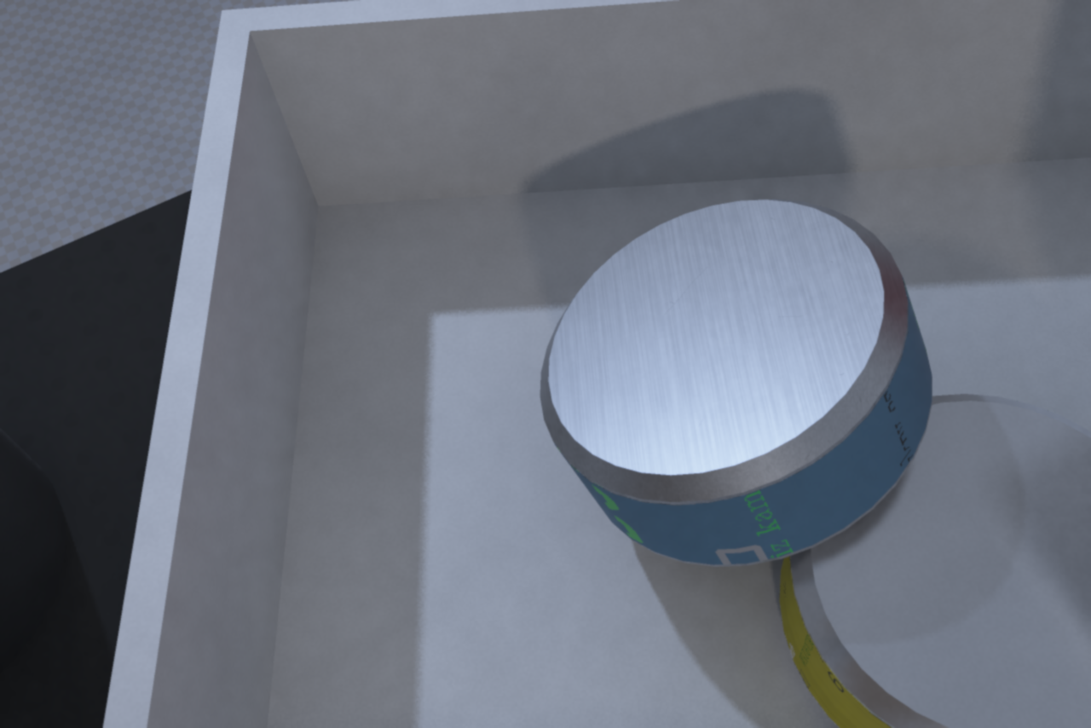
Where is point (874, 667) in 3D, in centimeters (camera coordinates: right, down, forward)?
(6.8, 6.3, 24.9)

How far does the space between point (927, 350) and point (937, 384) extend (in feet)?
0.034

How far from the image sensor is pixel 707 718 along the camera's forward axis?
28.1cm

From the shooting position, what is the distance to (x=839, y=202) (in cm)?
35.2

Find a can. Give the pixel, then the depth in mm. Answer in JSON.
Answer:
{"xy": [740, 382], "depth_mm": 252}

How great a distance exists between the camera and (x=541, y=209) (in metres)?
0.359

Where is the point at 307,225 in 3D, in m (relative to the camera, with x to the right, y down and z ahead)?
(-0.069, -0.040, 0.352)

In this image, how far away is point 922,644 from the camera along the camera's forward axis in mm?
250

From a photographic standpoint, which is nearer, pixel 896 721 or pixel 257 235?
pixel 896 721

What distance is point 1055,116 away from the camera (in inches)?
13.26

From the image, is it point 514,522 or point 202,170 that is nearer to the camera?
point 202,170

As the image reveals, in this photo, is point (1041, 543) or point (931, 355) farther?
point (931, 355)

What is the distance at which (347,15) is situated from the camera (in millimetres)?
304

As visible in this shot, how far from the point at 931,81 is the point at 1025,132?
0.128ft

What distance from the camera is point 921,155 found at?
35.0cm

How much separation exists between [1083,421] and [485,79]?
0.589 ft

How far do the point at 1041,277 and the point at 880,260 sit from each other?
0.328 ft

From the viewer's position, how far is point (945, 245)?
0.341 meters
